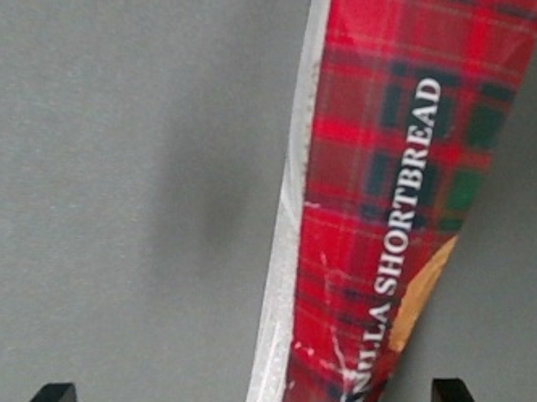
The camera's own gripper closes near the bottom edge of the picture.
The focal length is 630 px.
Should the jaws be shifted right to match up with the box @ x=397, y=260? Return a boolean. true
